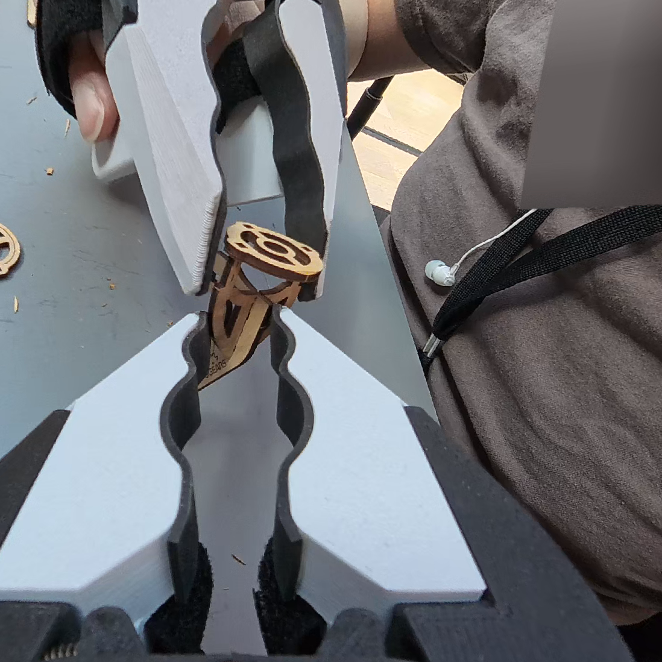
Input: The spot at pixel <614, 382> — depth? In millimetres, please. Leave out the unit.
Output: 248
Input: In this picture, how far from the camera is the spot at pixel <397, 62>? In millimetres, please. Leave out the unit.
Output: 442
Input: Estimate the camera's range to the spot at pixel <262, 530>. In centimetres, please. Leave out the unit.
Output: 19.4
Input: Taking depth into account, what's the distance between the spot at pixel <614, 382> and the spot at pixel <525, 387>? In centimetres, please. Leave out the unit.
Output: 3.7
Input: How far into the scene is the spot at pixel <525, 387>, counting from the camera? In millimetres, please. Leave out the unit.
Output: 271
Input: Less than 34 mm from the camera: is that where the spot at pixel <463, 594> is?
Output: No.
